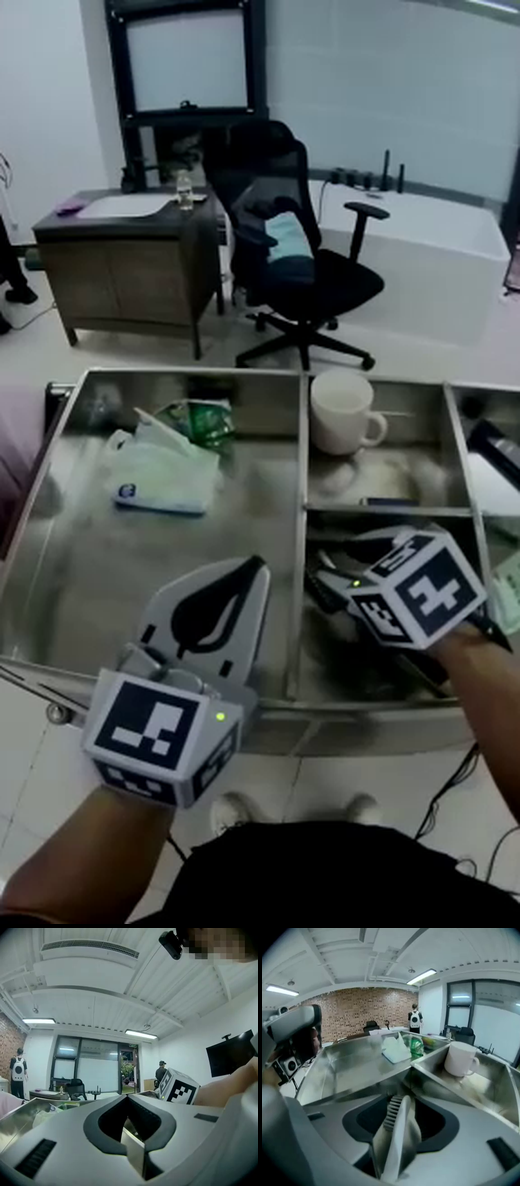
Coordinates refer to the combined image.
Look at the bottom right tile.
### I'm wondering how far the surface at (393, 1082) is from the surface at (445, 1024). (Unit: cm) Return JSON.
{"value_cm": 328.1}

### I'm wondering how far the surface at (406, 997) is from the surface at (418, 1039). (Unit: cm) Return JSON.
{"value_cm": 389.3}

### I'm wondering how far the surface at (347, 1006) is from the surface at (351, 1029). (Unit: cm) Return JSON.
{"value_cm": 95.6}

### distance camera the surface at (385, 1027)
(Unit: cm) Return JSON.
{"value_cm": 345.2}

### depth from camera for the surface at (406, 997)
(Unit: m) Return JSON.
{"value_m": 3.011}

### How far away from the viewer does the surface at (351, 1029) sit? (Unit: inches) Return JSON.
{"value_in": 121.3}

